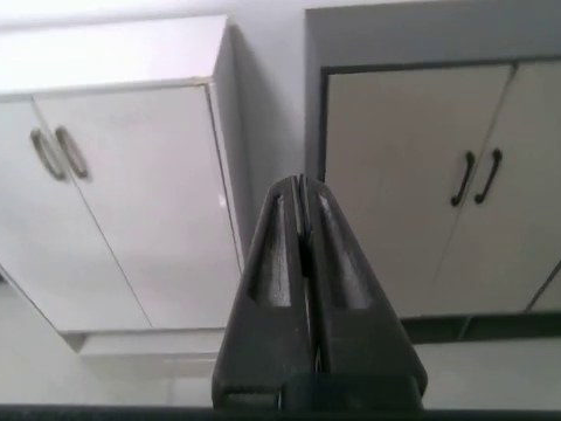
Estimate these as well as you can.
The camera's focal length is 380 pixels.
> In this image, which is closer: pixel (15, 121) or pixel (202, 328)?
pixel (15, 121)
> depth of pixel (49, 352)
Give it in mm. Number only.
1164
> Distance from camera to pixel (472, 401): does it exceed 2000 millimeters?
no
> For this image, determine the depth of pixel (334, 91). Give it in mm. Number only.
643
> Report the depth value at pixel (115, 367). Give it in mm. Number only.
1142
